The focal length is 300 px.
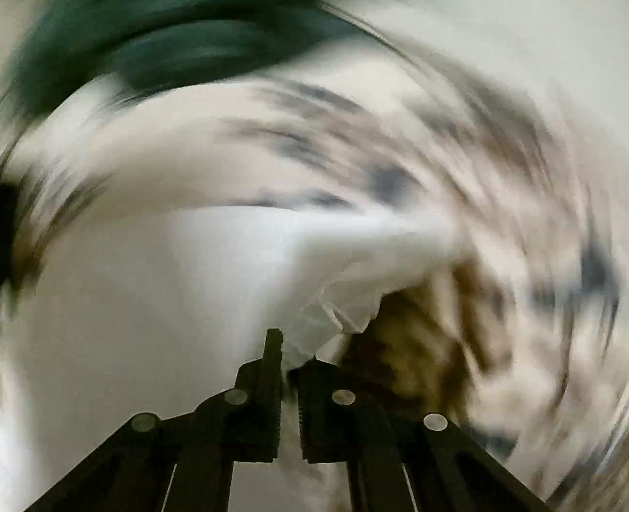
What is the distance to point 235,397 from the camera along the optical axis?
0.226ft

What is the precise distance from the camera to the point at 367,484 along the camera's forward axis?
0.044 metres

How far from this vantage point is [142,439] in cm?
5.1

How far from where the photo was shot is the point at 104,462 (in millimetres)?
41

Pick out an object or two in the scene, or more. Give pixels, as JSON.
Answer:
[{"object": "white garment", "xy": [338, 299]}]

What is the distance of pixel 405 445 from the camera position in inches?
2.28

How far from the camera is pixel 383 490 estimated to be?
0.139 ft
